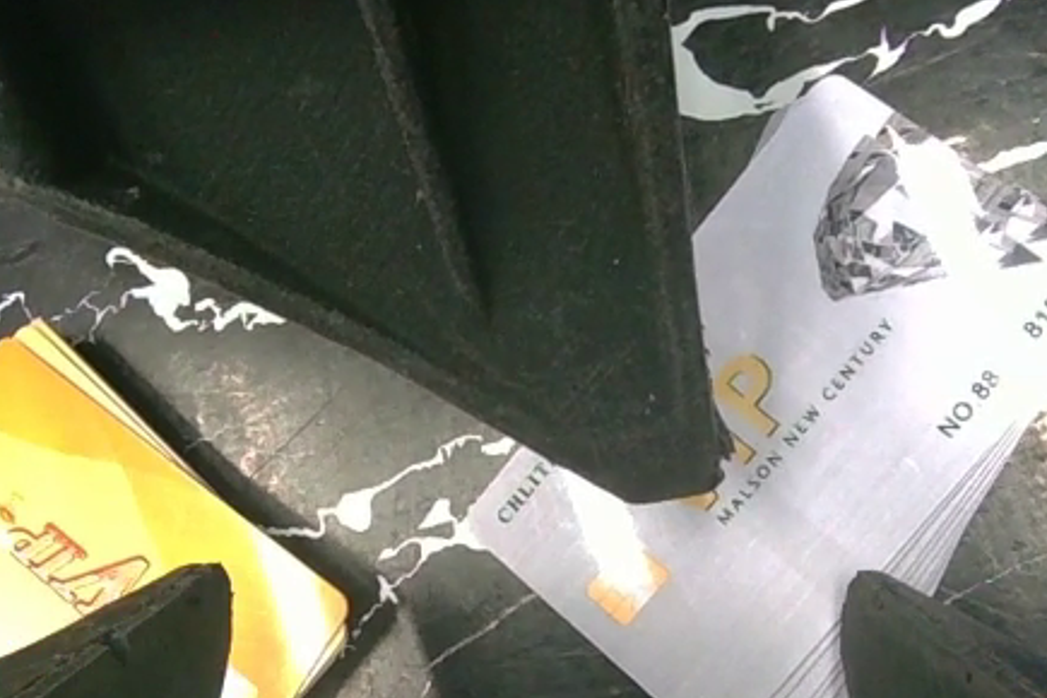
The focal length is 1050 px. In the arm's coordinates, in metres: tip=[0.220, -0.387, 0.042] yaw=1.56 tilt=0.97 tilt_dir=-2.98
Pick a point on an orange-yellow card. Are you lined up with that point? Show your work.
Orange-yellow card: at (51, 511)
Going straight down, the gripper lands at: (566, 589)
Offset right in the image ≈ -0.092 m
Offset up in the image ≈ 0.013 m
Image right, in the arm's axes = (cos(yaw), sin(yaw)) = (cos(1.56), sin(1.56)) = (0.011, 1.000)
Image up, in the arm's axes = (-sin(yaw), cos(yaw)) = (-1.000, 0.011)
Move = offset right × image right + offset up × image up = -0.092 × (0.011, 1.000) + 0.013 × (-1.000, 0.011) = (-0.014, -0.092) m
Goal = tip + move = (0.220, -0.387) + (-0.014, -0.092) = (0.206, -0.479) m
Distance to move = √((-0.014)² + (-0.092)²) = 0.093 m
Lined up (within 0.02 m)? 0.093 ≥ 0.02, so no
